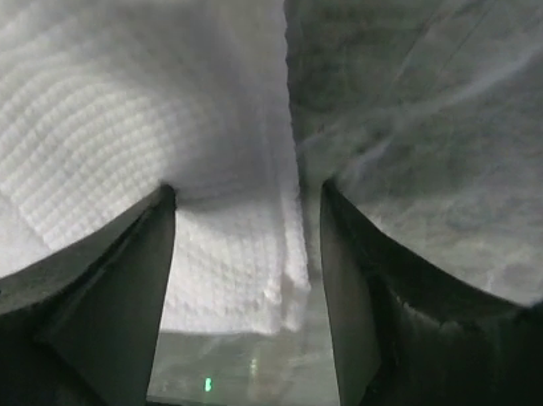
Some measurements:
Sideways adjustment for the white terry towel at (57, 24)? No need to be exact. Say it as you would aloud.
left by four centimetres
